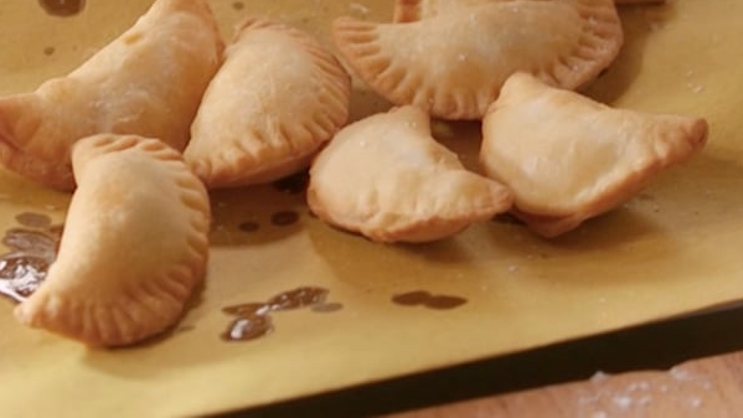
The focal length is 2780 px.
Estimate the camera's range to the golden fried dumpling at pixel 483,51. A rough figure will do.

0.89 metres.

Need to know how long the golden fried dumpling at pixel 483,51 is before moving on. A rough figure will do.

0.09 metres.

